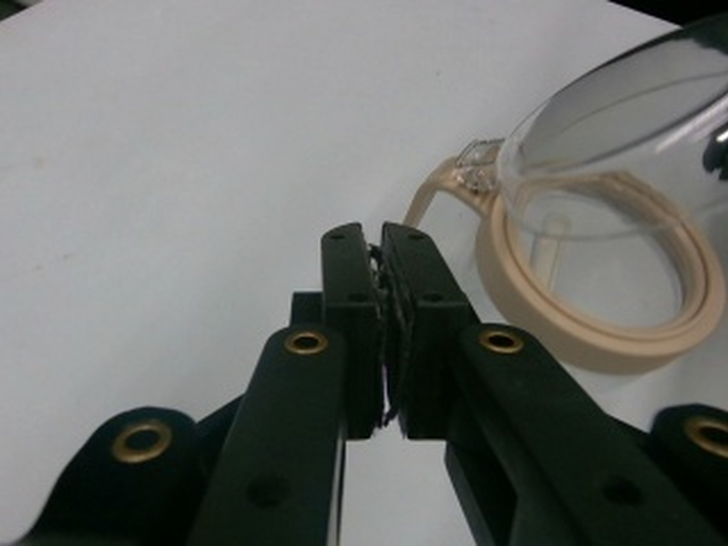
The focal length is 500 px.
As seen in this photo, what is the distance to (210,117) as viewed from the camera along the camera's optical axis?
0.308 m

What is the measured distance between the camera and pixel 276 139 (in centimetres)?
30.6

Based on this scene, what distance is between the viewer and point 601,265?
0.290 m

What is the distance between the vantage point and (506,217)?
0.173 metres

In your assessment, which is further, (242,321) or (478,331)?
(242,321)

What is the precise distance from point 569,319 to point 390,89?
0.247 m

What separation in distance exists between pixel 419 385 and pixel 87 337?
7.56 inches

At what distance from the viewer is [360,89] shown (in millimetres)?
345

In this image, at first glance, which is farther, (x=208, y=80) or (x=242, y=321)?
(x=208, y=80)

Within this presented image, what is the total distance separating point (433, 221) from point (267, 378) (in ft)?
0.764

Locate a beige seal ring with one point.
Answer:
(606, 335)

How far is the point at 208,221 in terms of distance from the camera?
26.4 centimetres

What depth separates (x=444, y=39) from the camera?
39.5cm

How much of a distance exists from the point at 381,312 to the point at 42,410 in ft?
0.605

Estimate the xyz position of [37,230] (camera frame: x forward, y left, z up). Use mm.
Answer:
(244, 168, 22)

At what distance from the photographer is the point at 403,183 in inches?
11.92

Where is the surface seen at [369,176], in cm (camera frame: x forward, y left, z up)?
(30.1, -0.3, 5.9)
